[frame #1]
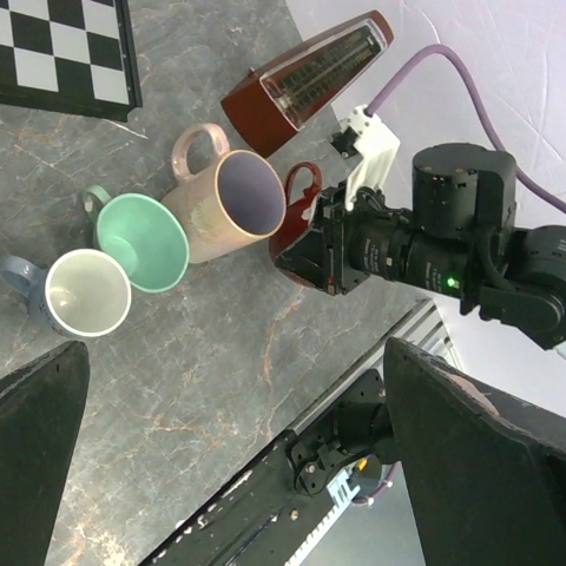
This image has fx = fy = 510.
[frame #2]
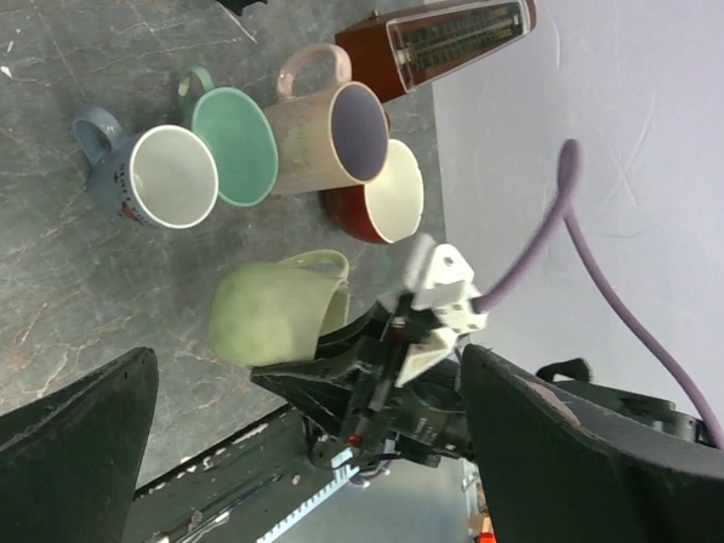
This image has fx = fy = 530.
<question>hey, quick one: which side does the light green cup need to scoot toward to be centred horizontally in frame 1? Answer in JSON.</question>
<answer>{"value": "right"}</answer>
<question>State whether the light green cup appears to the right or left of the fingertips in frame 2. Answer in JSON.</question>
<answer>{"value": "left"}</answer>
